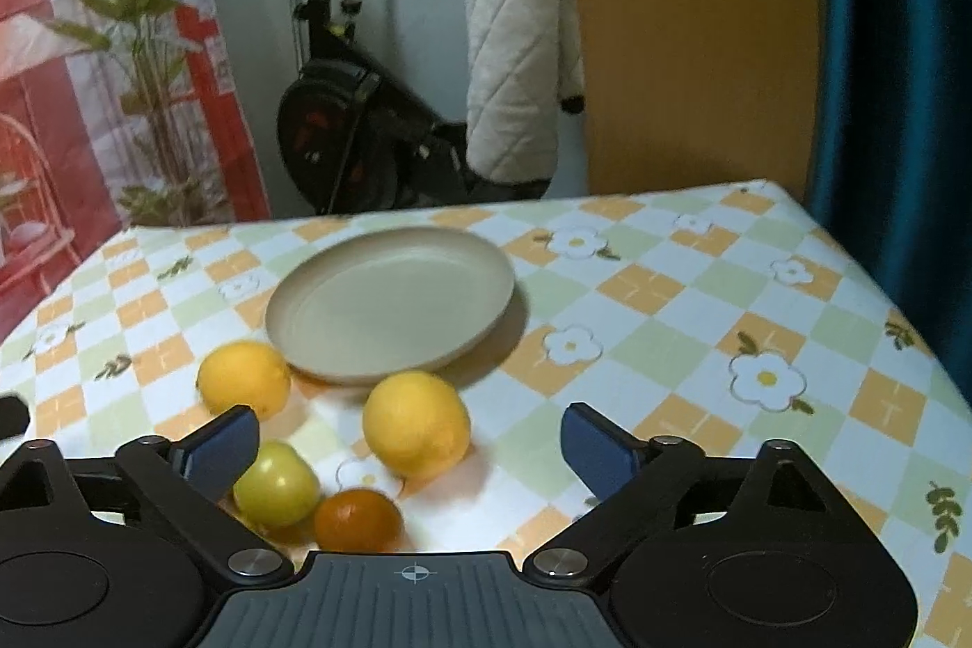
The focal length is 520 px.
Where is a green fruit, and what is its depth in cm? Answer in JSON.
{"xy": [280, 488], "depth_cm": 24.7}
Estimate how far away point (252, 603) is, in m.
0.05
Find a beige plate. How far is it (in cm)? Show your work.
Location: (376, 305)
Endpoints: (267, 331), (513, 275)
Apparent size = √((513 - 267)² + (331 - 275)²) = 252 px
Real size ≈ 19.4 cm
Depth = focal length · real size / apparent size = 520 · 19.4 / 252 = 40.0 cm
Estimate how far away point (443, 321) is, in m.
0.39
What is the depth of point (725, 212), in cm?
45.6
